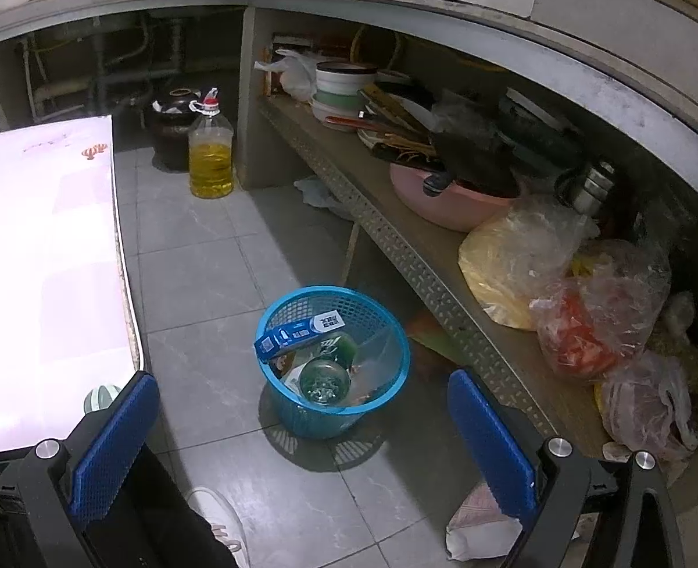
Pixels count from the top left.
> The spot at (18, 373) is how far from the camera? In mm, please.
157
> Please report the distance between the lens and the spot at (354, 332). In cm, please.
68.7
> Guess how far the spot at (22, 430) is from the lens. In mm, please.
133
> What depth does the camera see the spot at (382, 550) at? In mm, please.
517
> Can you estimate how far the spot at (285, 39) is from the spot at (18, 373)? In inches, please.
43.6
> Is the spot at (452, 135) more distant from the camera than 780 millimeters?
Nope
